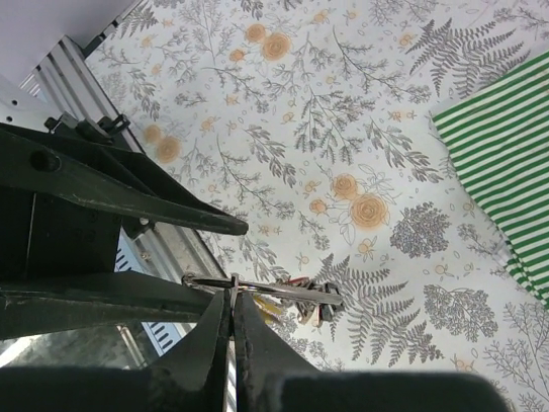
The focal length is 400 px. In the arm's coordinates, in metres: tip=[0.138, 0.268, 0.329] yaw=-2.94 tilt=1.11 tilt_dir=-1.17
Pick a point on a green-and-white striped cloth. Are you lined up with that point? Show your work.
Green-and-white striped cloth: pixel (498, 136)
Spot straight below the gripper: (345, 317)
Error right in the picture ≈ 0.166 m
Error up in the picture ≈ 0.177 m
Picture right, in the arm's axes = (cos(yaw), sin(yaw)) = (cos(-2.94), sin(-2.94)) = (-0.980, -0.200)
Picture up, in the arm's axes = (-sin(yaw), cos(yaw)) = (0.200, -0.980)
Move = error right · picture right + error up · picture up = 0.166 · (-0.980, -0.200) + 0.177 · (0.200, -0.980) = (-0.127, -0.207) m
Target = tip + move = (0.138, 0.268) + (-0.127, -0.207) = (0.011, 0.061) m
Distance to move = √((-0.127)² + (-0.207)²) = 0.243 m
Lined up (within 0.02 m)? 0.243 ≥ 0.02, so no
